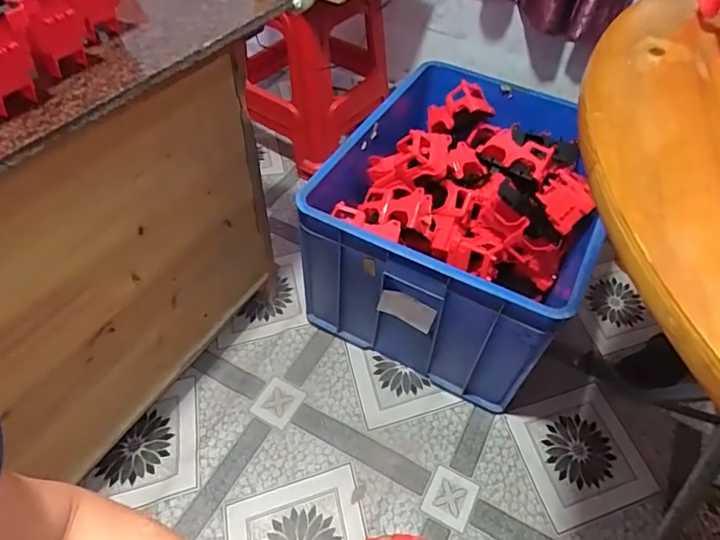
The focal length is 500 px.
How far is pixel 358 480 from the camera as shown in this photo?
2.920 feet

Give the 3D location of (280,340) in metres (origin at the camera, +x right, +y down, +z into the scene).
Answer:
(-0.172, 0.153, 1.087)

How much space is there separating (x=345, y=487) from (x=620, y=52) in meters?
0.767

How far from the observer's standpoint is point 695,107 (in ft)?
1.274

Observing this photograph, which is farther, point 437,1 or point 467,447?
point 437,1

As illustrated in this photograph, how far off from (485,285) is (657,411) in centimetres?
53.3

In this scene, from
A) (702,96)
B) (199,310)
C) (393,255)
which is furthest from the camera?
(199,310)

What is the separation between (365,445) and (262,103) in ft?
3.048

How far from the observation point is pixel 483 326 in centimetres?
83.1

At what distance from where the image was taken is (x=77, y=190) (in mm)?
579

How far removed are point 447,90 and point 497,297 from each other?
2.083 feet

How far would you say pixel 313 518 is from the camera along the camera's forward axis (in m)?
0.850

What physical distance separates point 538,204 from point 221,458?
29.65 inches

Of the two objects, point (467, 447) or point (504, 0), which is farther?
point (504, 0)

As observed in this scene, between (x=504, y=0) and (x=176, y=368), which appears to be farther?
(x=504, y=0)

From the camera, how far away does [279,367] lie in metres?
1.040

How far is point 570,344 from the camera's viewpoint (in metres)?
1.100

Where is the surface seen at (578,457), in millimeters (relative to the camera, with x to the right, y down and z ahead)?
(409, 352, 937)

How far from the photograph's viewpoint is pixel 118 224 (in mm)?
676

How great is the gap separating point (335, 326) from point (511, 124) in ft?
2.058

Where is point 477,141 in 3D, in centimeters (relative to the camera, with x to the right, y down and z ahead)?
(27.2, -29.6, 115.7)

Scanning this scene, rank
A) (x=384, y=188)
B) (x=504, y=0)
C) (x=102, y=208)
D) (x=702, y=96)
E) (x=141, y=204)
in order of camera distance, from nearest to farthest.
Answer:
(x=702, y=96)
(x=102, y=208)
(x=141, y=204)
(x=384, y=188)
(x=504, y=0)

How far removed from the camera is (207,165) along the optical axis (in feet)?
2.565
